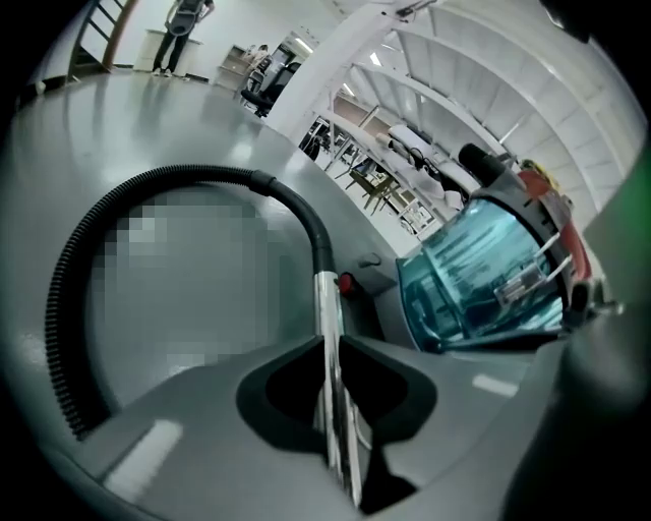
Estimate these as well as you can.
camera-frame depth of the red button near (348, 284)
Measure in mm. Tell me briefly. Looks like 278 mm.
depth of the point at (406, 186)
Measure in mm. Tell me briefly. Looks like 1089 mm.
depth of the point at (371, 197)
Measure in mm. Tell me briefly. Looks like 1501 mm.
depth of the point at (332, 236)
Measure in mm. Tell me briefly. Looks like 413 mm.
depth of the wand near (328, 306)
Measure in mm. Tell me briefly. Looks like 145 mm.
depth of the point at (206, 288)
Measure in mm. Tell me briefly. Looks like 157 mm.
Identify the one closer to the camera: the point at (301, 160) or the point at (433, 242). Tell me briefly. The point at (433, 242) is the nearer one.
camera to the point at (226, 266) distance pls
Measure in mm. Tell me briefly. It's roughly 190 mm from the lens.
